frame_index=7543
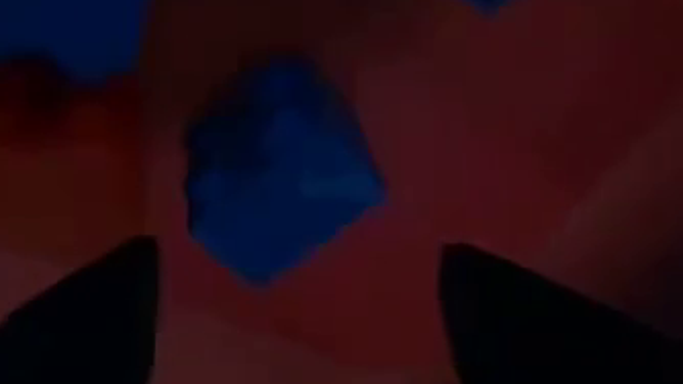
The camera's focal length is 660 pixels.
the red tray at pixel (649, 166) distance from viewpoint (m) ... 0.16
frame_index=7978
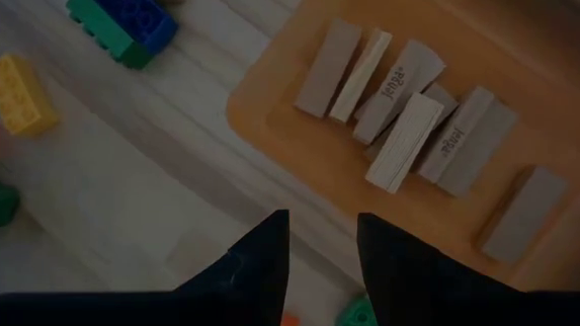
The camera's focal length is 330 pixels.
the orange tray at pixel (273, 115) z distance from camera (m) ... 0.27
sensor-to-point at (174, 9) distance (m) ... 0.29
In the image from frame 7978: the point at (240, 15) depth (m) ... 0.28
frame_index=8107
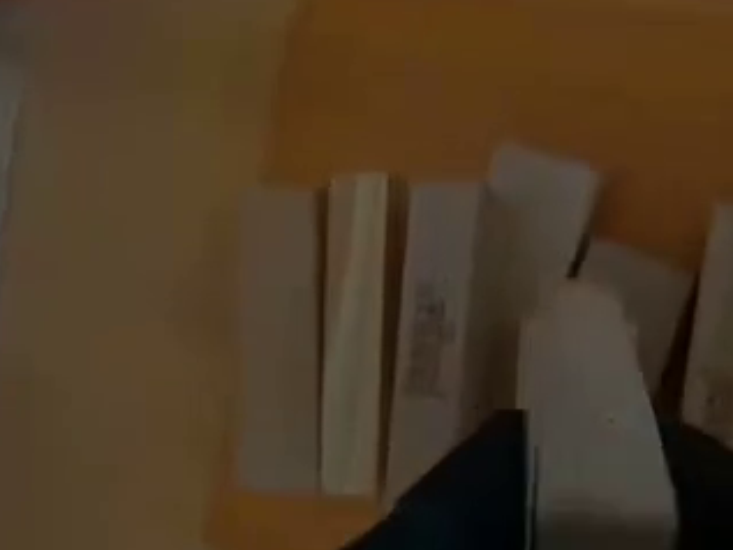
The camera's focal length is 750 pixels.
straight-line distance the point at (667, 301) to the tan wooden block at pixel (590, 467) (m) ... 0.08
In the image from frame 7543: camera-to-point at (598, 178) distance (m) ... 0.16
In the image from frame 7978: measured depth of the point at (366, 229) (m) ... 0.10
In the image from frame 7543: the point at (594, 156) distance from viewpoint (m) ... 0.16
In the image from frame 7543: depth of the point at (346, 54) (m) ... 0.14
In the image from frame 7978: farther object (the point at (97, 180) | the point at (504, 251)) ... point at (97, 180)
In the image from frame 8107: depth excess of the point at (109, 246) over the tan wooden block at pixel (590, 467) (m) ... 0.15
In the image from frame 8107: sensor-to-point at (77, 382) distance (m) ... 0.23
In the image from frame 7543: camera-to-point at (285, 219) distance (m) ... 0.12
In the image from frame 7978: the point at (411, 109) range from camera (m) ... 0.23
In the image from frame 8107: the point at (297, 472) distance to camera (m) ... 0.19
